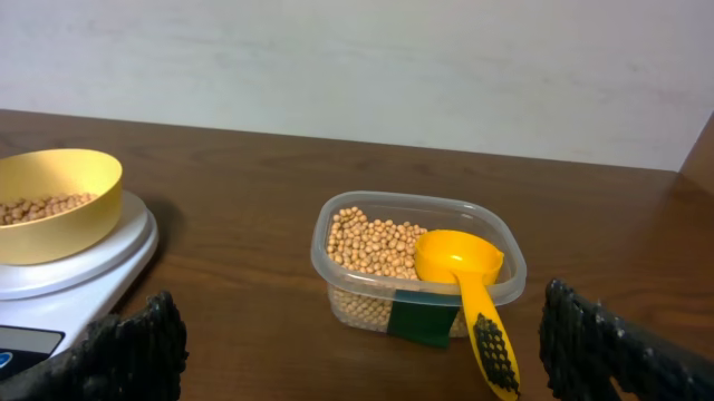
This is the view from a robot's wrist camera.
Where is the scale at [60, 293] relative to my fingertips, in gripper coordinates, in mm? 222 left; 106 down; 143 forward
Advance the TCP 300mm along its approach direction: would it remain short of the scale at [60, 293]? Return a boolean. false
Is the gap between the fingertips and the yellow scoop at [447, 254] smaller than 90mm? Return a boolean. false
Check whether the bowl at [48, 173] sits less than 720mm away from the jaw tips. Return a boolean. true
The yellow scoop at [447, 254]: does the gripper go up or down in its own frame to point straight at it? down
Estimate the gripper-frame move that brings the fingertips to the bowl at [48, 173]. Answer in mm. 277 left; 42 down; 230 forward
